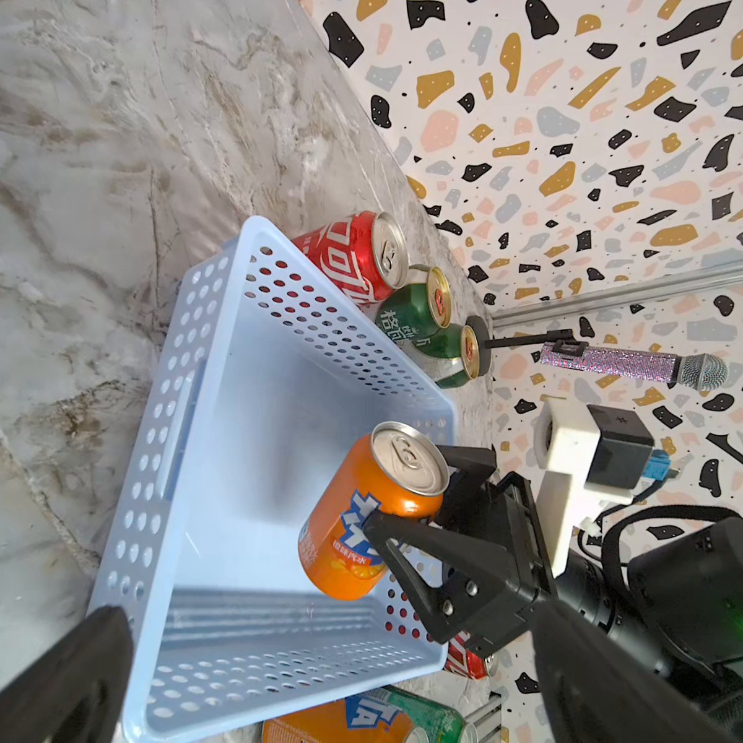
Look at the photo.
Find how much the red can at [356, 249] is above or below the end effector axis, per the wrist camera. A rough figure will do.
up: 0.04 m
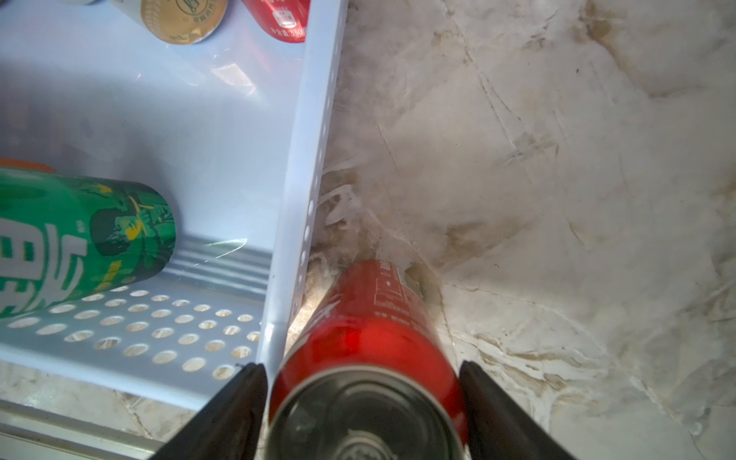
Find how much the gold-topped dark green aluminium can at [88, 232] is above or below the end effector axis, per the wrist camera. A rough figure will do.
up: 0.03 m
